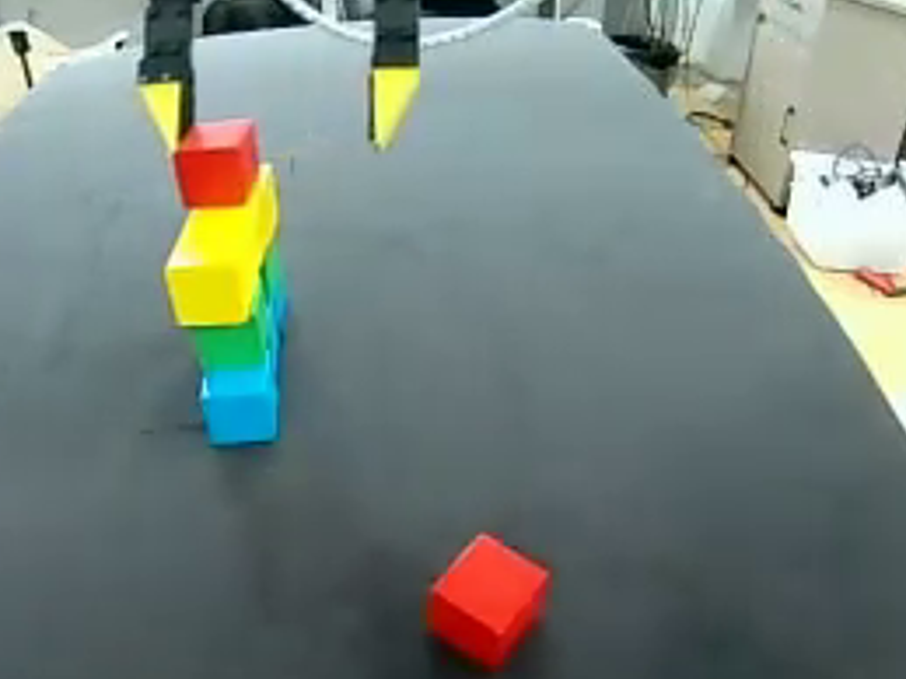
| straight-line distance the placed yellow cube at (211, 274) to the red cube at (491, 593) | 16 cm. |
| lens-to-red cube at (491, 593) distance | 25 cm. |
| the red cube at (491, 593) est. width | 3 cm. |
